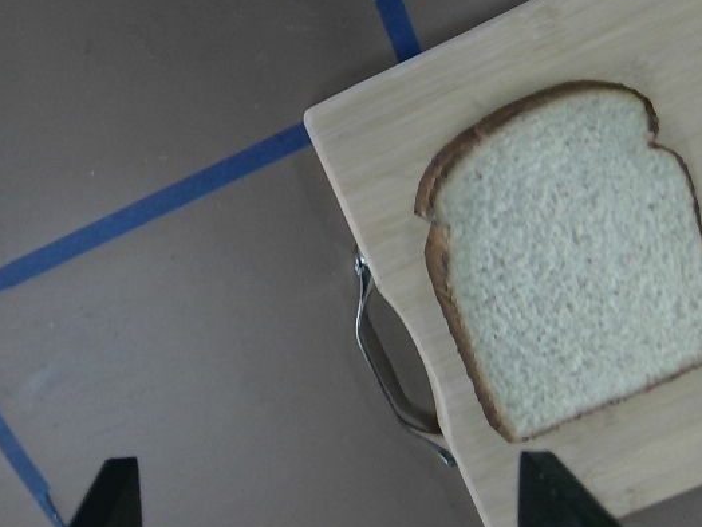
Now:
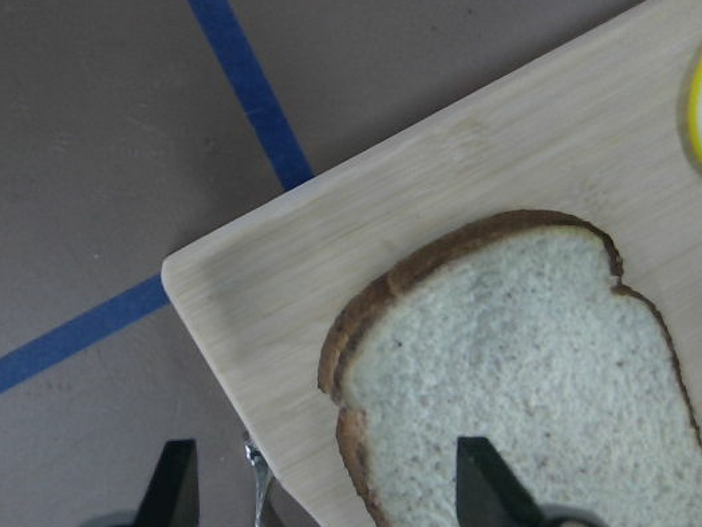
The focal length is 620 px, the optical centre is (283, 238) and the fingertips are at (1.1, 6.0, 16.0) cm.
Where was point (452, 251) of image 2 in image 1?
[525, 104]
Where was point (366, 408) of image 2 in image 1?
[451, 224]
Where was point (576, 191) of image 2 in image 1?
[628, 68]
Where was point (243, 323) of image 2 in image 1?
[362, 158]
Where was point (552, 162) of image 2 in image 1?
[610, 44]
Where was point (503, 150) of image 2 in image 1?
[571, 33]
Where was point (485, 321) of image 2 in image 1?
[547, 163]
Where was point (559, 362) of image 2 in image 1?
[602, 201]
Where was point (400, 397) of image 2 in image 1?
[477, 219]
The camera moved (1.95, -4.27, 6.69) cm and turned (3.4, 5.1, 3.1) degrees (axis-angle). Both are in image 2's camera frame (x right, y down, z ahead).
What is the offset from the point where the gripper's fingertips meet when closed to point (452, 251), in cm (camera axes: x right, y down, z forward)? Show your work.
Same point in image 1: (525, 104)
Lens distortion: small
Without the rotation = (525, 104) rotated by (-3.4, -5.1, -3.1) degrees = (455, 135)
Parallax in y = 135 - 251 = -116 px
Pixels from centre = 135 - 238 = -103 px
Depth = (focal length · move down - pixels from centre · move ahead) / parallax = (620 · (-4.27) - (-103) · 6.69) / (-116) = (-2647.4 - (-689.07)) / (-116) = -1958.33 / (-116) = 16.9 cm
Right of the camera = (x - centre x) · depth / focal length = (452 - 283) · 16.9 / 620 = 4.6 cm
Down from the camera = (y - centre y) · depth / focal length = (251 - 238) · 16.9 / 620 = 0.4 cm
Offset = (right, down, depth) - fingertips = (4.6, 0.4, 16.9) - (1.1, 6.0, 16.0) = (3.5, -5.6, 0.9) cm
Between the fingers? no
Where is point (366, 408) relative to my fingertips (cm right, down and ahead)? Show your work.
Same point in image 1: (451, 224)
Lens distortion: small
Without the rotation = (451, 224) rotated by (-3.4, -5.1, -3.1) degrees = (393, 253)
Parallax in y = 253 - 408 = -155 px
Pixels from centre = 253 - 238 = 15 px
Depth = (focal length · move down - pixels from centre · move ahead) / parallax = (620 · (-4.27) - 15 · 6.69) / (-155) = (-2647.4 - 100.35) / (-155) = -2747.75 / (-155) = 17.7 cm
Right of the camera = (x - centre x) · depth / focal length = (366 - 283) · 17.7 / 620 = 2.4 cm
Down from the camera = (y - centre y) · depth / focal length = (408 - 238) · 17.7 / 620 = 4.9 cm
Offset = (right, down, depth) - fingertips = (2.4, 4.9, 17.7) - (1.1, 6.0, 16.0) = (1.3, -1.1, 1.7) cm
Between the fingers? no
